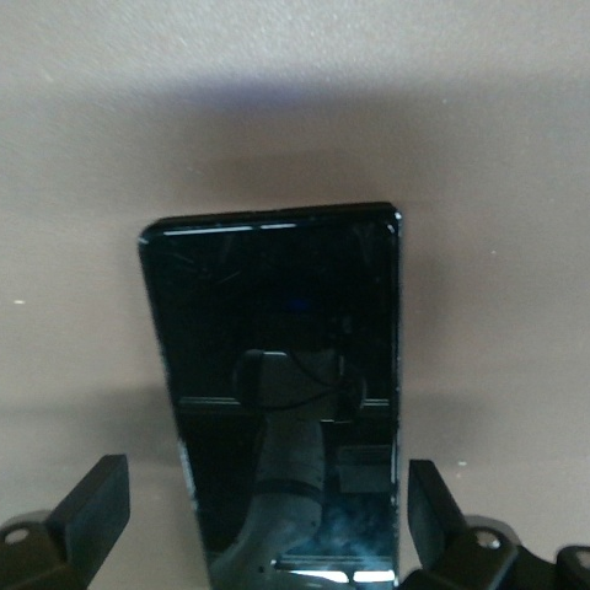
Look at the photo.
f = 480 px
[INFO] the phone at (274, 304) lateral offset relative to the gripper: 0.3 cm to the right
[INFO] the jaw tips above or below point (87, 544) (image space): above
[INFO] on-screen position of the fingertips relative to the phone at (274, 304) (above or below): below
